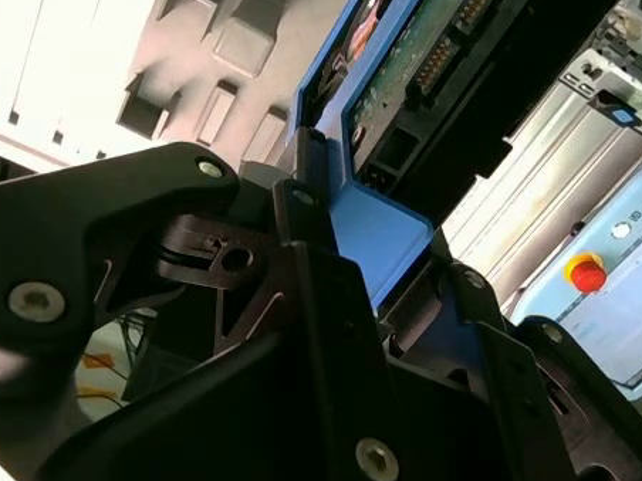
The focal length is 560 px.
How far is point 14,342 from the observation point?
6.3cm

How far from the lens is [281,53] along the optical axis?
449mm

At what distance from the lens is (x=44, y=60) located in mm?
464

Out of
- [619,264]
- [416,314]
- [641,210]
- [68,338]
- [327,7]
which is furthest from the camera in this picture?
[619,264]

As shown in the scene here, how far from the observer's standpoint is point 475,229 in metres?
0.55

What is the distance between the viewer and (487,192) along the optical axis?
0.53 meters

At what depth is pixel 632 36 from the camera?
33.0 centimetres

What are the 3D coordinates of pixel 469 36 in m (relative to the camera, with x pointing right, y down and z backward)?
(0.032, -0.044, -0.119)

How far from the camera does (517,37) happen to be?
11.5 centimetres

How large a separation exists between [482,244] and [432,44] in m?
0.46

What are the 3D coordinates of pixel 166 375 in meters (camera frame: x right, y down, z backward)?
(-0.351, 0.307, -1.285)

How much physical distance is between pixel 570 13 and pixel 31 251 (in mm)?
107

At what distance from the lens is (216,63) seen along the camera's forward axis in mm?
453

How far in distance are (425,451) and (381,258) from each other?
0.200 feet

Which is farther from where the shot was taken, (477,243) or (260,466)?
(477,243)

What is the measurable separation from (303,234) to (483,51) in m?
0.06

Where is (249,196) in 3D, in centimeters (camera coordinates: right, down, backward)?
(-1.5, -0.9, -11.7)

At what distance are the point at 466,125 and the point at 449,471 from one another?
0.250 ft

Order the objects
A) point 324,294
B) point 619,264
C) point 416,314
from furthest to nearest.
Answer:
point 619,264 > point 416,314 > point 324,294

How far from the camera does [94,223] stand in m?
0.08

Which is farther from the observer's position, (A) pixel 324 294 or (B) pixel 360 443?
(A) pixel 324 294

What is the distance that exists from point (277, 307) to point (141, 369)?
130.5cm

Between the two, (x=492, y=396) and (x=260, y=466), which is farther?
(x=492, y=396)
